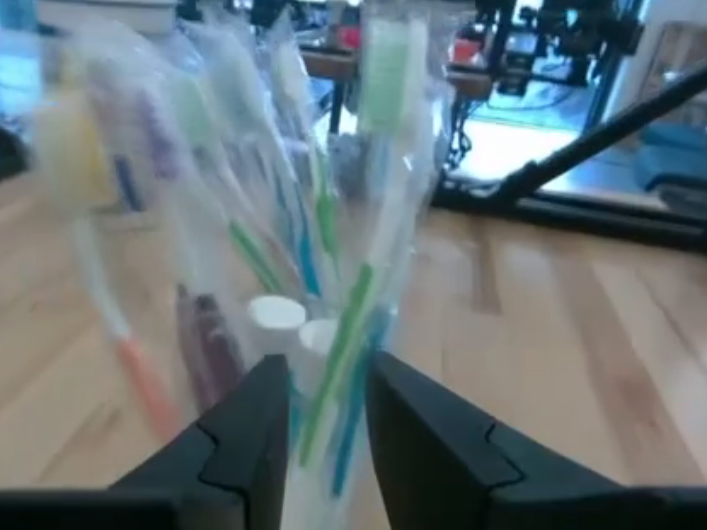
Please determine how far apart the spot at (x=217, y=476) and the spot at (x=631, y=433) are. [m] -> Straight line: 0.326 m.
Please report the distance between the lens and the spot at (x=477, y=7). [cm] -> 31.1 cm.
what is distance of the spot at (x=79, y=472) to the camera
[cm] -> I'd say 23.4 cm.
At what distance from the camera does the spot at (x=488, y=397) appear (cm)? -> 33.6 cm from the camera.
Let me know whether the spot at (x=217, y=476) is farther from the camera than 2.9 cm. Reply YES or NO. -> YES
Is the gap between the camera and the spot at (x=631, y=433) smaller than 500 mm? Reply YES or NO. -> YES
